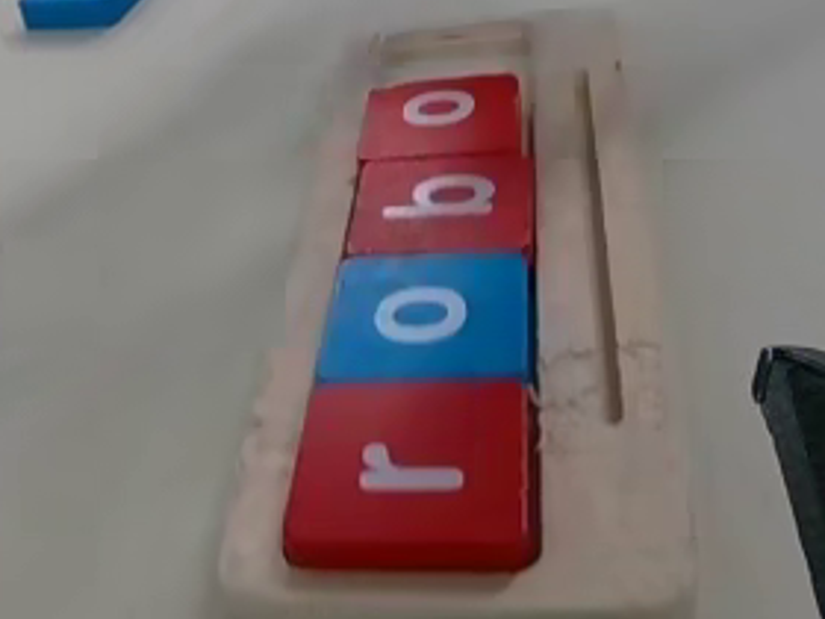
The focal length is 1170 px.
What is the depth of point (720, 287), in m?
0.19
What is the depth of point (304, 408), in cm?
16.8
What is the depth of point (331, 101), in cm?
26.2
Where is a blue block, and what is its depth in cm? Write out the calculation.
Location: (413, 316)
Endpoints: (328, 318), (531, 318)
Apparent span = 531 - 328 = 203 px
Physical span: about 3.0 cm
Depth = focal length * physical span / apparent span = 1170 * 3.0 / 203 = 17.3 cm
